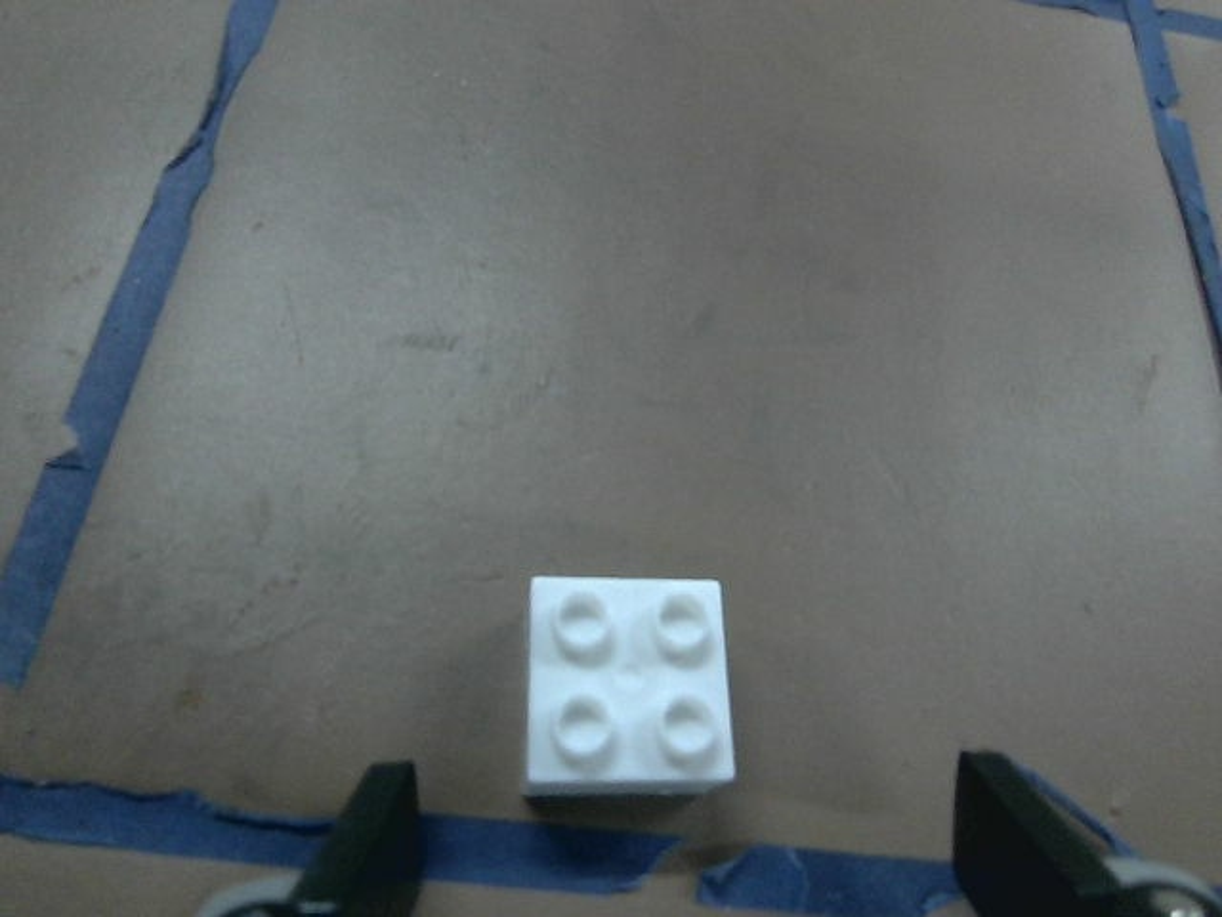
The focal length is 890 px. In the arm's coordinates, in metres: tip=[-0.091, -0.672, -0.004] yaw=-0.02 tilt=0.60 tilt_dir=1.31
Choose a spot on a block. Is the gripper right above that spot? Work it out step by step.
Block: at (631, 688)
Spot straight below the gripper: (680, 778)
Gap right in the picture ≈ -0.014 m
Gap up in the picture ≈ 0.009 m
Picture right, in the arm's axes = (cos(yaw), sin(yaw)) = (cos(-0.02), sin(-0.02)) = (1.000, -0.020)
Picture up, in the arm's axes = (-sin(yaw), cos(yaw)) = (0.020, 1.000)
Move = gap right × picture right + gap up × picture up = -0.014 × (1.000, -0.020) + 0.009 × (0.020, 1.000) = (-0.014, 0.009) m
New position = tip + move = (-0.091, -0.672) + (-0.014, 0.009) = (-0.105, -0.663) m
Distance to move = √((-0.014)² + 0.009²) = 0.017 m
Lined up (within 0.02 m)? 0.017 < 0.02, so yes
